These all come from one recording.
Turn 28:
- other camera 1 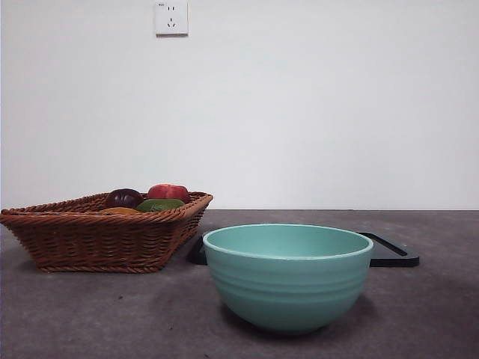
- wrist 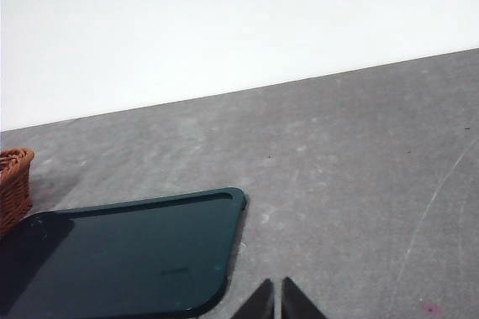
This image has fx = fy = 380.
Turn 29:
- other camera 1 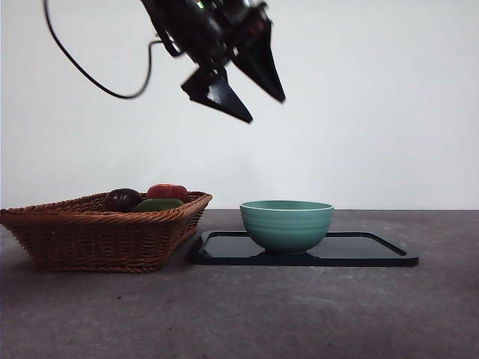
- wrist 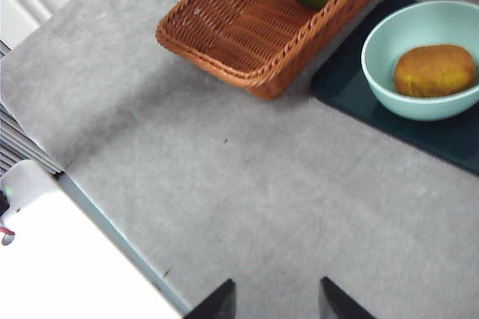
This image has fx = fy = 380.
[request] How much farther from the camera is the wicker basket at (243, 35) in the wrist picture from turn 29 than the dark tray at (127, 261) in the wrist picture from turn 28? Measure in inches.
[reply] 6 inches
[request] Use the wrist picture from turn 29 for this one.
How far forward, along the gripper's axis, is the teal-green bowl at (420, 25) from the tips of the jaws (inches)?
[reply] 12 inches
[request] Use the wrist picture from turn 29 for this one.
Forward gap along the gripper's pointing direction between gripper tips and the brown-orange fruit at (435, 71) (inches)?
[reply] 10 inches
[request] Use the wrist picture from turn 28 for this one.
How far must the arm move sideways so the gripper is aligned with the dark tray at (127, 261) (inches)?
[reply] left: 5 inches
